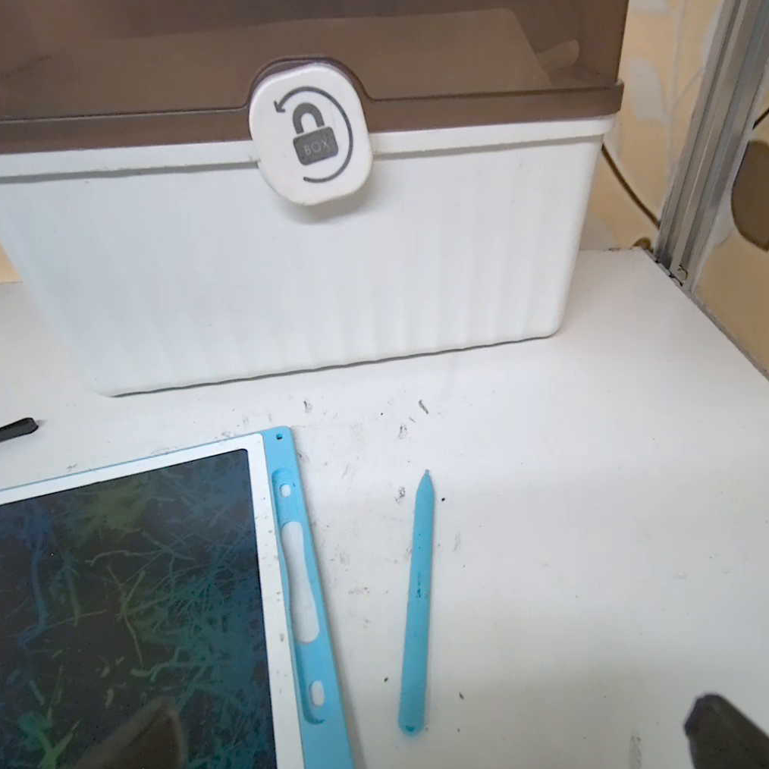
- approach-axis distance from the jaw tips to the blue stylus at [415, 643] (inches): 3.2
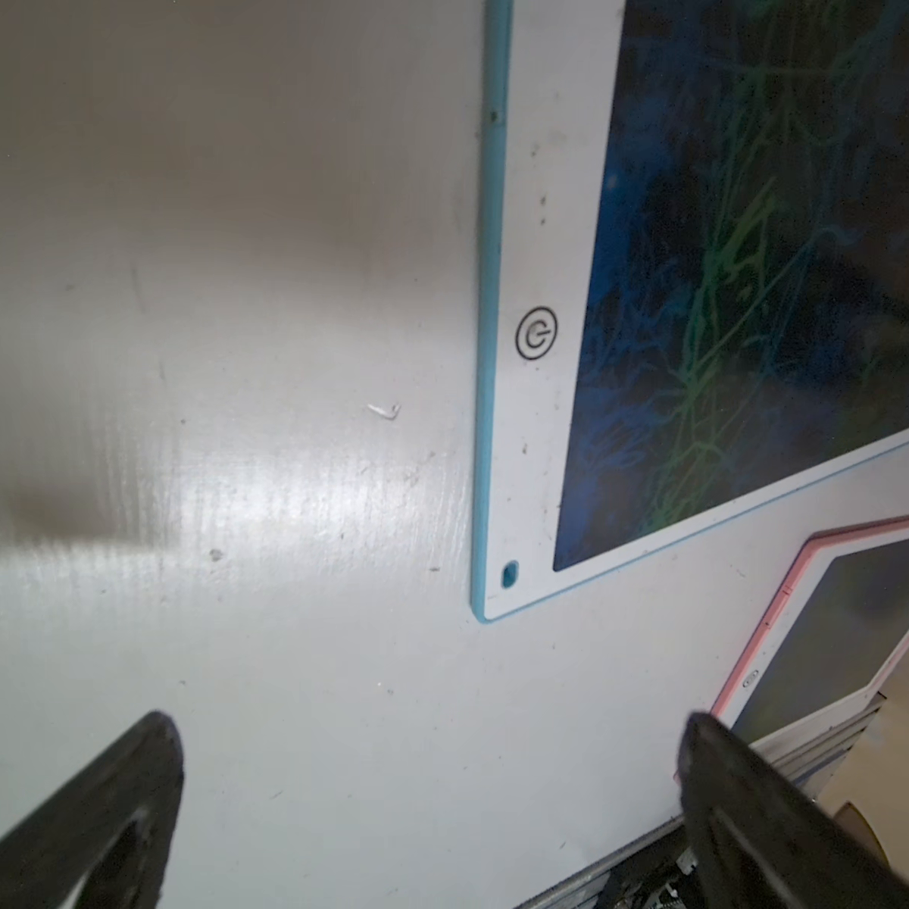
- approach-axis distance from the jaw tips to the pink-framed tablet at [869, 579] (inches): 8.3
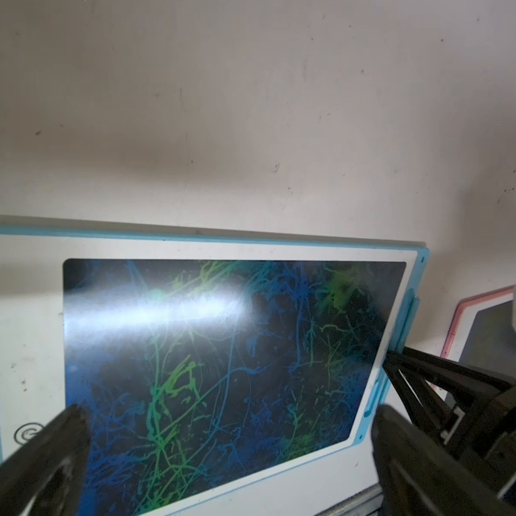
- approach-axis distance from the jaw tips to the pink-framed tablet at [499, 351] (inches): 8.5
